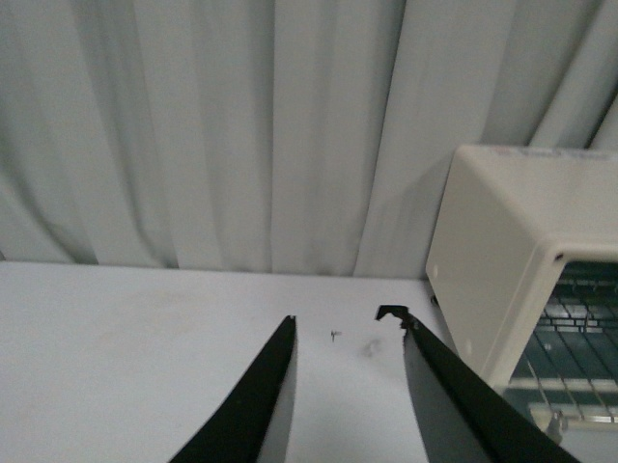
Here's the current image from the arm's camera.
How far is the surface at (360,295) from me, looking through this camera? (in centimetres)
51.9 cm.
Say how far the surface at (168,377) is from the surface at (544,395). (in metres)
0.355 m.
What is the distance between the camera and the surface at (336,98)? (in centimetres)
39.8 cm.
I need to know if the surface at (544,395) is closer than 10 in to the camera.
No.
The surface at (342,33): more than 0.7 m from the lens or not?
No.
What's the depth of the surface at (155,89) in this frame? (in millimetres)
393 mm.
